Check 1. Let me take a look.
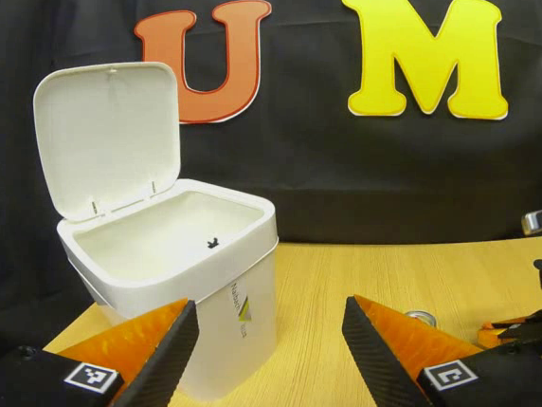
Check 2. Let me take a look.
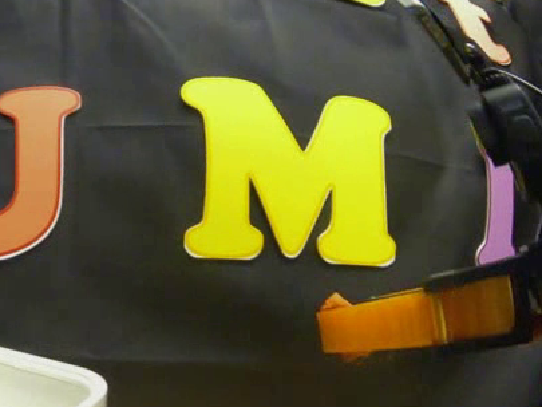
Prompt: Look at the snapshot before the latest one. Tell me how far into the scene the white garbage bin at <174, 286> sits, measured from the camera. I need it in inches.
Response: Around 8.9 in.

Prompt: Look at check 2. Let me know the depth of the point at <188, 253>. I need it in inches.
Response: Around 23.6 in.

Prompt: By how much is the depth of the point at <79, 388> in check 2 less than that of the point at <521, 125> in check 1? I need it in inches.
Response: 7.6 in.

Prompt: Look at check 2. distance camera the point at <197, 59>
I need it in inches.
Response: Around 25.6 in.

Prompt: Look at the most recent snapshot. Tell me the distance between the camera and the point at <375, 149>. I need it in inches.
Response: Around 28.0 in.

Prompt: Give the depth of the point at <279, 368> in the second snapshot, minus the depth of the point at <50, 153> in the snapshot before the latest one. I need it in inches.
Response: 15.4 in.

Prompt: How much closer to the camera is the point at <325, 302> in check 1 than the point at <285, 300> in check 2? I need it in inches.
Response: 3.6 in.

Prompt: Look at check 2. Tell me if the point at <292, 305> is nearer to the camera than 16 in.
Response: Nope.

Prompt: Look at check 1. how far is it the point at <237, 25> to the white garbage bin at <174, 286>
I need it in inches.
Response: Around 22.6 in.

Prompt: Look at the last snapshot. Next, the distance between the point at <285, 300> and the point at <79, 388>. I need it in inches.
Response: Around 15.9 in.

